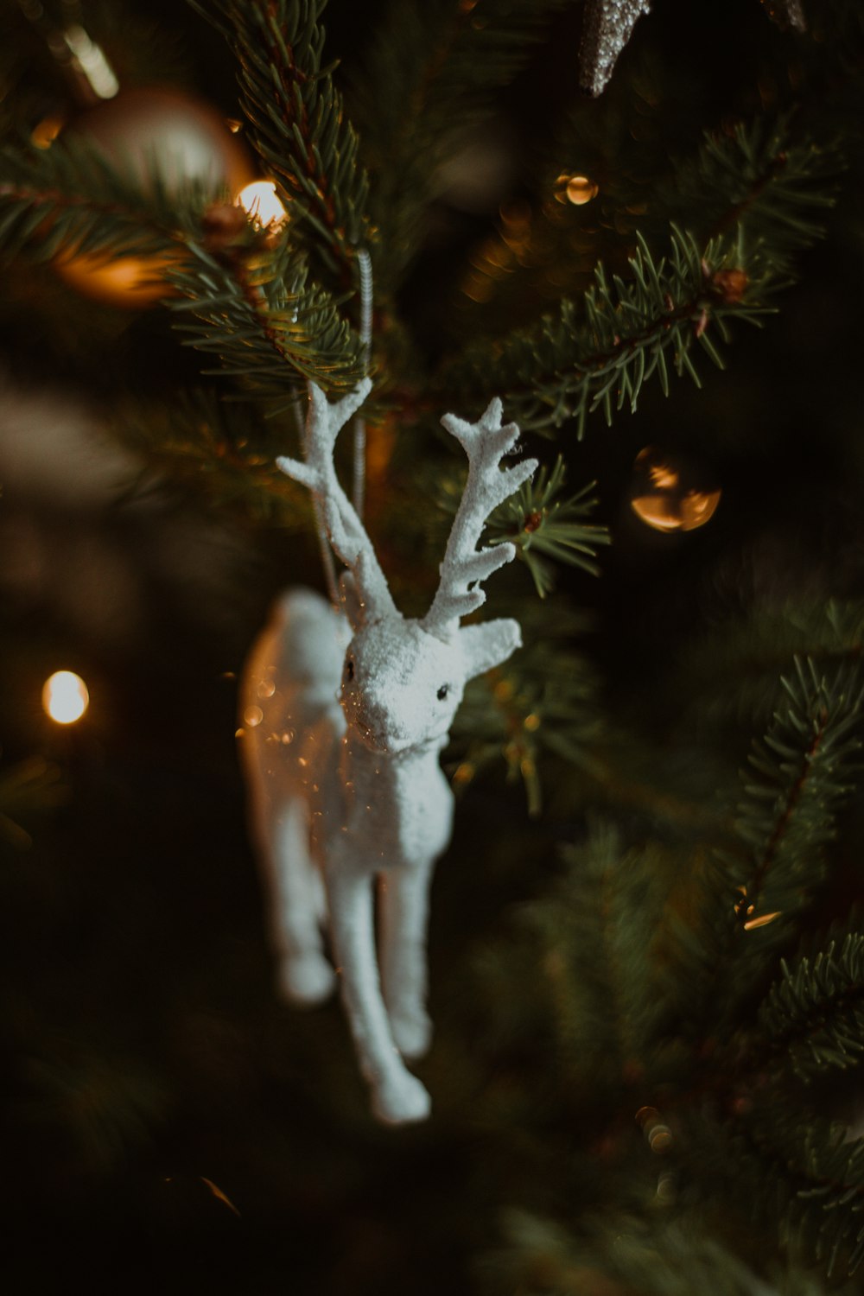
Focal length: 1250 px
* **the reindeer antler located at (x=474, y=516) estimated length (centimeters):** 4
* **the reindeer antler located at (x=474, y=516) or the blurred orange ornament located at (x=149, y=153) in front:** reindeer antler
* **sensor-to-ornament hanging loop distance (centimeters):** 22
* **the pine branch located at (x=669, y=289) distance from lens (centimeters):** 20
